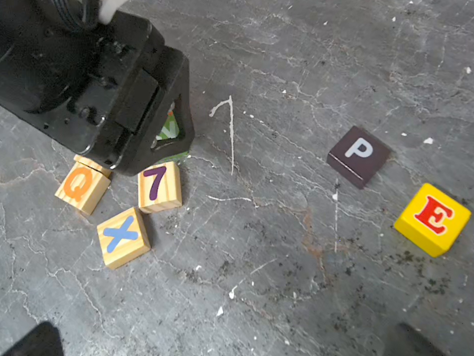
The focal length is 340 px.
Q1. The cube at (124, 242) would fall on which page of a book spread, right or left, if the image is printed as-is?
A1. Left

Q2. If a printed copy of the photo were rotated by 180 degrees twice, where would the cube at (124, 242) be, left or right?
A2. Left

